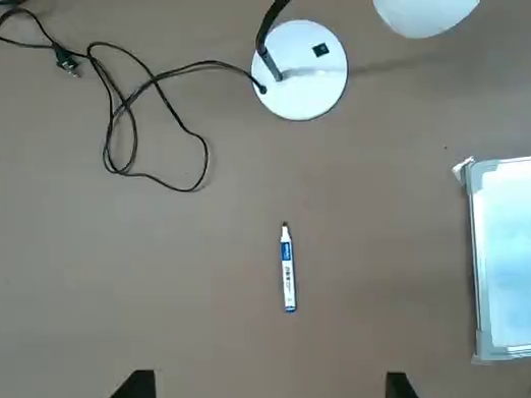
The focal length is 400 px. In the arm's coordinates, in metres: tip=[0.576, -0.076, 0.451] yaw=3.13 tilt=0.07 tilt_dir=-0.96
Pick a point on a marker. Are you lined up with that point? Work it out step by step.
Marker: pixel (288, 267)
Where the gripper would land: (305, 261)
Error right in the picture ~ -0.025 m
Error up in the picture ~ -0.007 m
Picture right, in the arm's axes = (cos(yaw), sin(yaw)) = (cos(3.13), sin(3.13)) = (-1.000, 0.012)
Picture up, in the arm's axes = (-sin(yaw), cos(yaw)) = (-0.012, -1.000)
Move = error right * picture right + error up * picture up = -0.025 * (-1.000, 0.012) + (-0.007) * (-0.012, -1.000) = (0.025, 0.007) m
Target = tip + move = (0.576, -0.076) + (0.025, 0.007) = (0.601, -0.069) m
Distance to move = sqrt(0.025**2 + 0.007**2) = 0.026 m
Lined up (within 0.02 m)? 0.026 >= 0.02, so no
